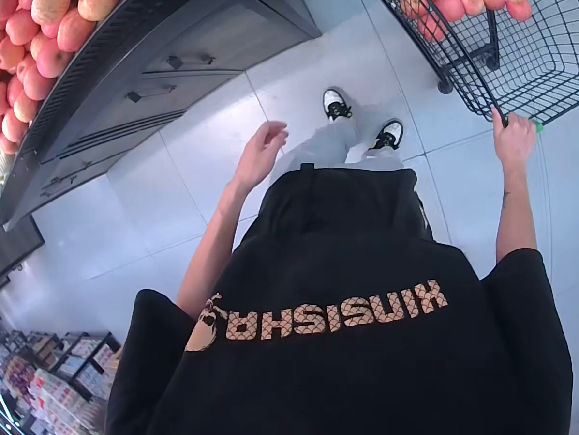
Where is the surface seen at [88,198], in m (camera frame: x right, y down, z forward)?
(-1.538, -0.113, 1.878)

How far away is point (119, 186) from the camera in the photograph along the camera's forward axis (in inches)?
67.52

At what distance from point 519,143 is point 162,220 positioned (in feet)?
5.783

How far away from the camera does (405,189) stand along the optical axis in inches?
18.58

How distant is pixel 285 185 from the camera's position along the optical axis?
49.8 cm

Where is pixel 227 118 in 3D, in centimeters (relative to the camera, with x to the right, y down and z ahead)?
(-29.6, -45.6, 131.9)

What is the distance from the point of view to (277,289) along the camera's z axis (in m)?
0.297

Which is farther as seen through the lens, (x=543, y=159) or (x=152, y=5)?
(x=543, y=159)

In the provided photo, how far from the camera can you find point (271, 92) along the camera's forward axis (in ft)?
3.996

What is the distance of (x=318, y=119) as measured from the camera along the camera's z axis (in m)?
1.182

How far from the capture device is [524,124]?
0.403 metres

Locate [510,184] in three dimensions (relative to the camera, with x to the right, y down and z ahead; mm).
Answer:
(375, -53, 405)

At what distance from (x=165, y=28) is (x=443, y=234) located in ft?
4.465

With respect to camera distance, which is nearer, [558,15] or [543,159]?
[558,15]

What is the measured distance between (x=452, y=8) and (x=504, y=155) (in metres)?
0.439

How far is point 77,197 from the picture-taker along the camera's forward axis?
6.284ft

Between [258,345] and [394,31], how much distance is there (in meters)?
1.209

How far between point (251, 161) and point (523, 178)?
470 millimetres

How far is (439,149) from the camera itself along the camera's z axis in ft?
3.791

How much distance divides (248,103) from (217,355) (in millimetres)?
1226
